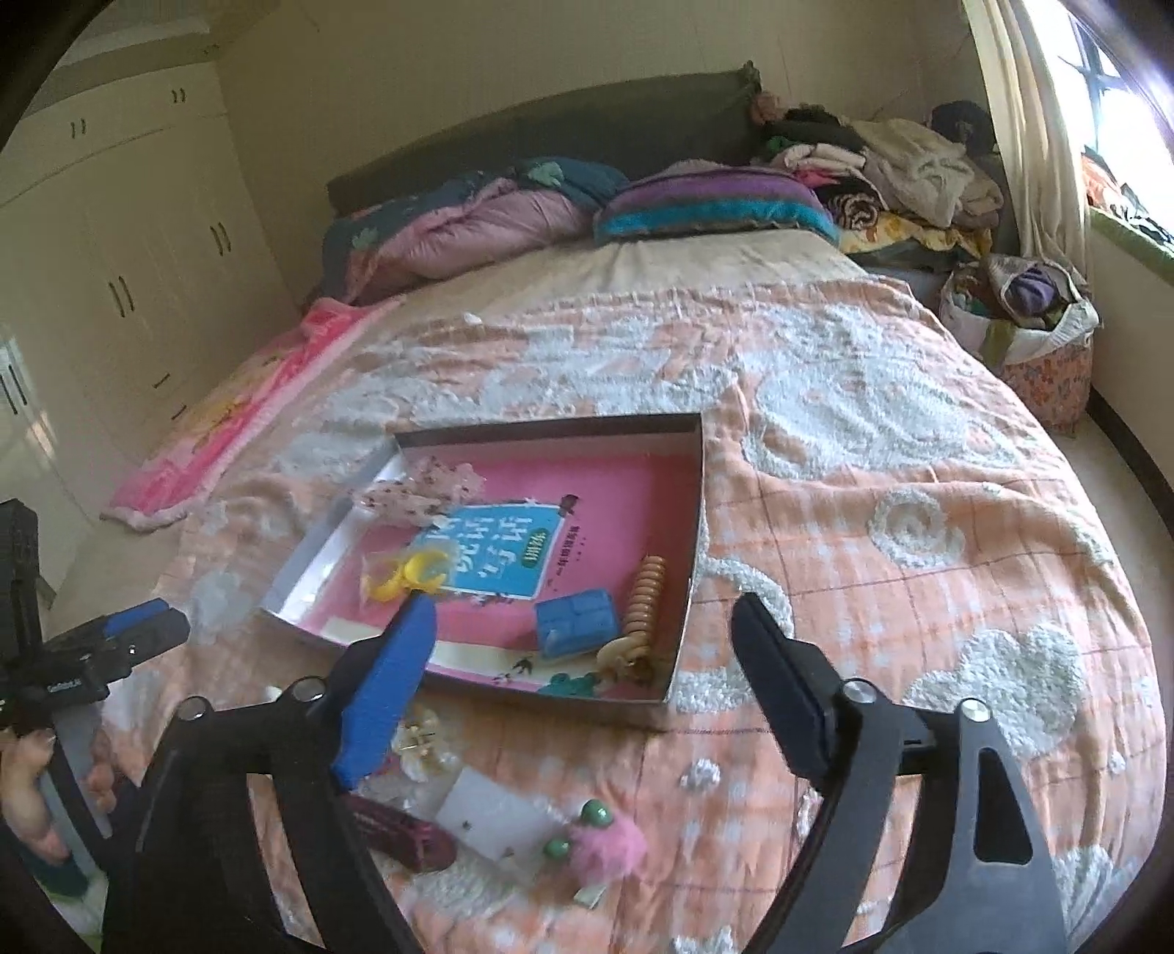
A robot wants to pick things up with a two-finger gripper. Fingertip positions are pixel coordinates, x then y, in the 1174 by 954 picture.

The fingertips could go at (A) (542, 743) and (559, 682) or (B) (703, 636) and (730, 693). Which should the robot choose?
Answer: A

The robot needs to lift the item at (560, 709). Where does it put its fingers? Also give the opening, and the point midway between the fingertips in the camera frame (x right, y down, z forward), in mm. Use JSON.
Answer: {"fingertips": [[562, 685], [578, 746]], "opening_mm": 36, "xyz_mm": [-7, 117, 204]}

